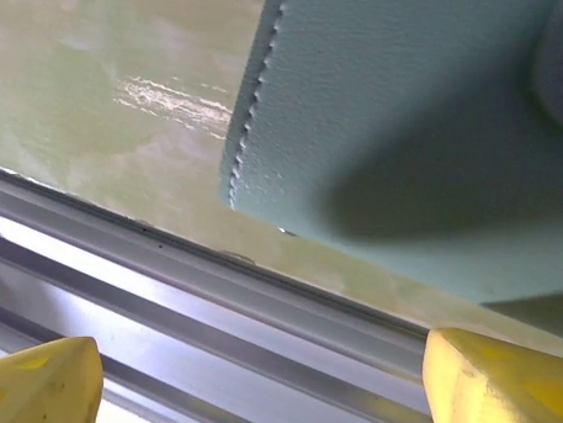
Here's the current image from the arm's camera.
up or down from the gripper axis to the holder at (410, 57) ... up
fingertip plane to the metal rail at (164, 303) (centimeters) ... 4.3
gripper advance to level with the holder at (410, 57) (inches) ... 0.2
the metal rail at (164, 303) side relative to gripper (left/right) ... left
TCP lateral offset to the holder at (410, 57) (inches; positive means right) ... 0.9
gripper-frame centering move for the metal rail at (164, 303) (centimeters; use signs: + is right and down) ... -2.8, 2.4
